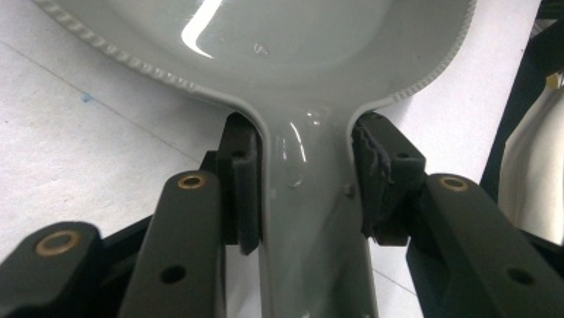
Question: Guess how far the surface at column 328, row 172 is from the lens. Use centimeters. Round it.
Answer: approximately 9 centimeters

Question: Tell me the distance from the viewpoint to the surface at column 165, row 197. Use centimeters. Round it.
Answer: approximately 7 centimeters

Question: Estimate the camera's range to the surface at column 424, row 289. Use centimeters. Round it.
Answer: approximately 7 centimeters

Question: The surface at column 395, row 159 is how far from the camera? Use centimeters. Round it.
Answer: approximately 7 centimeters

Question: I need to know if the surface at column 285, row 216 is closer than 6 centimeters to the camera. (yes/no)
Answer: no

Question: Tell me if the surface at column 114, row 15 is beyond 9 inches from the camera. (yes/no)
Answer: no

